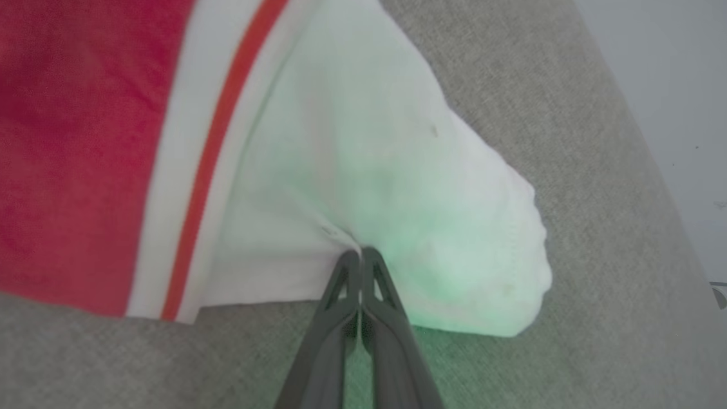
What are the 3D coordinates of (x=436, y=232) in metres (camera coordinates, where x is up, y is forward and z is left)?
(-0.008, 0.095, -0.021)

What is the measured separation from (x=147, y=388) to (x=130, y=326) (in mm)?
17

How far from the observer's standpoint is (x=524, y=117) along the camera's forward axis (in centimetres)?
13.0

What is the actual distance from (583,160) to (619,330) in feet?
0.265

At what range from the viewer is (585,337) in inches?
5.35

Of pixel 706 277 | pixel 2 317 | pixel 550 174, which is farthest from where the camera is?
pixel 706 277

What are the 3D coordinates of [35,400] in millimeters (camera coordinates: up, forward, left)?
(-48, 70, 80)

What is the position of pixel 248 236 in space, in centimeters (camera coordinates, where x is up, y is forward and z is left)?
(-0.8, 8.1, 3.0)

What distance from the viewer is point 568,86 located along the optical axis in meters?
0.143

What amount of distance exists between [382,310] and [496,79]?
0.103m

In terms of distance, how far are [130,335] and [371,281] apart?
63 millimetres

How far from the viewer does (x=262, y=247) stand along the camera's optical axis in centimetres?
8.2

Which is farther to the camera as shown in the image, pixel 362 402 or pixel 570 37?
pixel 570 37

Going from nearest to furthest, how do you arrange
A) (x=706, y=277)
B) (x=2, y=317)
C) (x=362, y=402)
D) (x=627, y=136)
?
1. (x=2, y=317)
2. (x=362, y=402)
3. (x=627, y=136)
4. (x=706, y=277)

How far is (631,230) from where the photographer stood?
156 mm

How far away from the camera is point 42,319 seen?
0.071 meters

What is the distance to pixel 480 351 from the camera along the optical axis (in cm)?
11.3

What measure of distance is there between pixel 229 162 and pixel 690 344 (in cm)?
26.0

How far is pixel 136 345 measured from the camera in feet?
0.254

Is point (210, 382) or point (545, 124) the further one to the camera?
point (545, 124)

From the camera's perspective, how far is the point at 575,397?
13.2 centimetres

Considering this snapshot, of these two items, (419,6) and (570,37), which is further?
(570,37)

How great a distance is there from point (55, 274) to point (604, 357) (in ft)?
0.652
